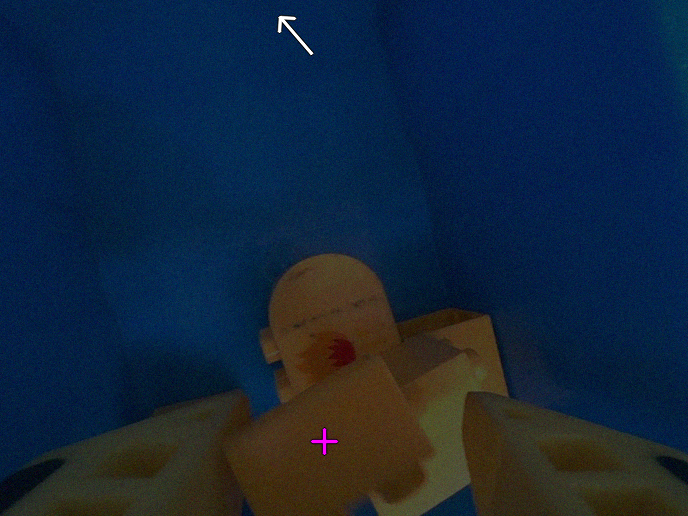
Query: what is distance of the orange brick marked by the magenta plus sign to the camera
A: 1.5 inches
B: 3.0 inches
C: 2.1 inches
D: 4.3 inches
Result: B
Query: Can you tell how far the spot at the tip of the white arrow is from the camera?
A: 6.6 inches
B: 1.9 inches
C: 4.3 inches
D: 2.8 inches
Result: A
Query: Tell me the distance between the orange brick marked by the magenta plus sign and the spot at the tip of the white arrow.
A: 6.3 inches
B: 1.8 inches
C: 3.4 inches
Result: A
